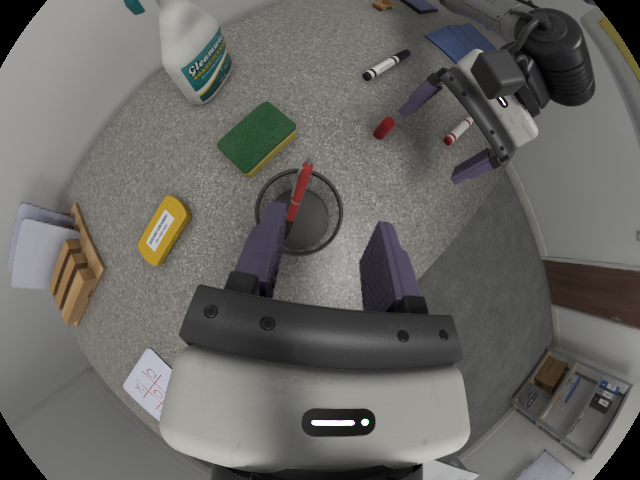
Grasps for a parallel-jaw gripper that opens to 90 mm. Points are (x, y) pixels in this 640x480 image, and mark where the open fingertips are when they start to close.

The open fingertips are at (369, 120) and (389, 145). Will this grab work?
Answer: Yes

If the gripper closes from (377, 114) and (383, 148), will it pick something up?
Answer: Yes

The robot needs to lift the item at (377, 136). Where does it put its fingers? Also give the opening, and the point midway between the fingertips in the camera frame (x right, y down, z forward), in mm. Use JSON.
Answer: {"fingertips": [[370, 122], [391, 139]], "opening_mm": 40, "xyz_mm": [91, -161, 288]}

